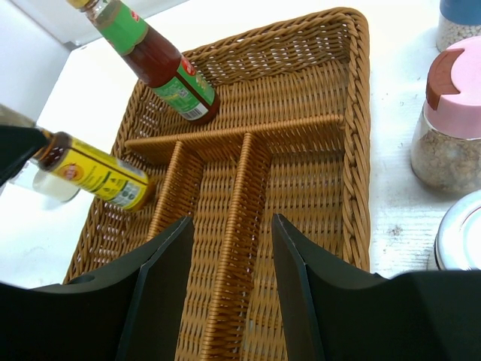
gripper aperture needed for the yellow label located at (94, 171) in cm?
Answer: 3.8
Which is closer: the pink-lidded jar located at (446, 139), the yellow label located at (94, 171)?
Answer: pink-lidded jar
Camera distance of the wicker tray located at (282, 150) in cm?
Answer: 29.8
